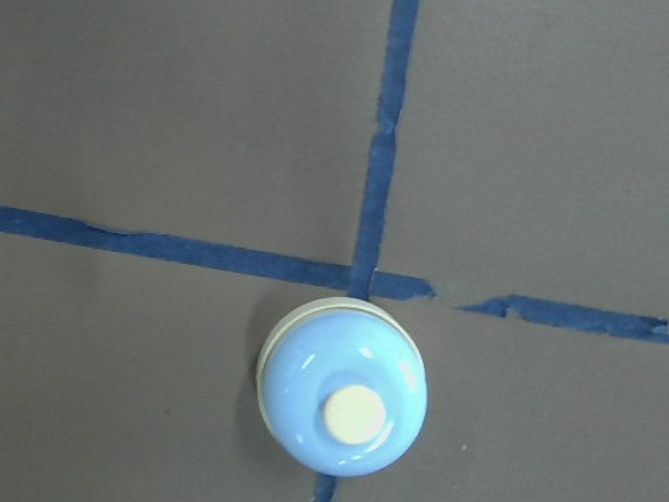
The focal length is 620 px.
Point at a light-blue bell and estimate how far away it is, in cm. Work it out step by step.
Pixel: (340, 374)
Edges: (330, 299), (352, 476)
Size in pixels = sqrt((352 - 330)^2 + (476 - 299)^2) = 178 px
Physical size: about 6.2 cm
Depth = focal length * physical size / size in pixels = 620 * 6.2 / 178 = 21.6 cm
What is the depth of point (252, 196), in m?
0.24
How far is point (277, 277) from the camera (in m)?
0.24
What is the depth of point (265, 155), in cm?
23.8
